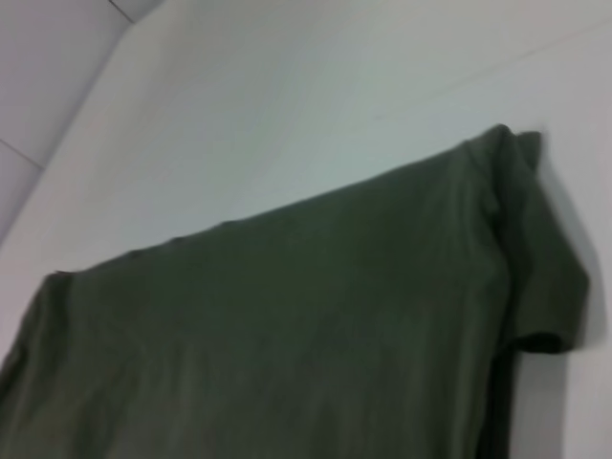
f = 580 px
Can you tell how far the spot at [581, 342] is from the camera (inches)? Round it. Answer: 9 inches
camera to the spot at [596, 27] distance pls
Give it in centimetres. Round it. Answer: 33 centimetres
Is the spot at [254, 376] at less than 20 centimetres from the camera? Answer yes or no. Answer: no
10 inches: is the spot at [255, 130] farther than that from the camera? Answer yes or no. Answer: yes
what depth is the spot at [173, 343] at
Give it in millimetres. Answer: 424 millimetres
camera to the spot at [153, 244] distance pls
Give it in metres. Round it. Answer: 0.55 metres
